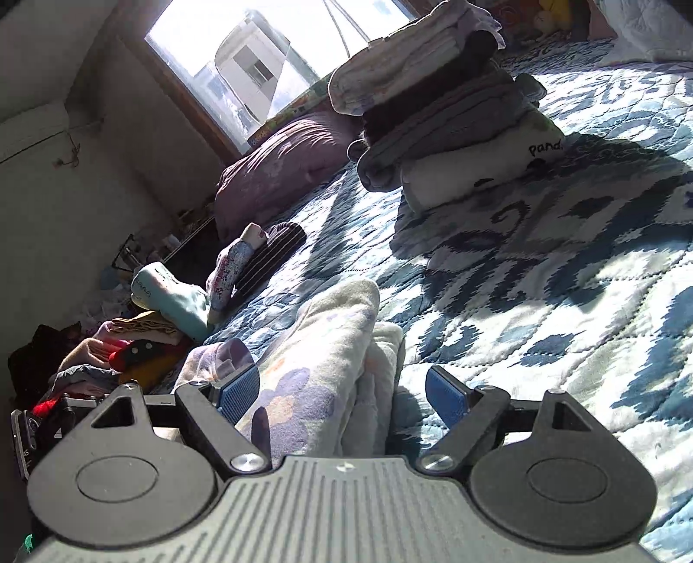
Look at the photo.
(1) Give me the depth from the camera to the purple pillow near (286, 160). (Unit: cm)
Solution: about 121.6 cm
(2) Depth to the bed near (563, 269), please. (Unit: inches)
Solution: about 6.7 in
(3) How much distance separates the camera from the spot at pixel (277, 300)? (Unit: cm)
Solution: about 45.7 cm
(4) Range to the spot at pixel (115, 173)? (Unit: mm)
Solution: about 1892 mm
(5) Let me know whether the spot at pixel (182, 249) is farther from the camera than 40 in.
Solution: yes
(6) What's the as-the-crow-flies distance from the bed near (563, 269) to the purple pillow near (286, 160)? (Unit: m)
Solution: about 1.222 m
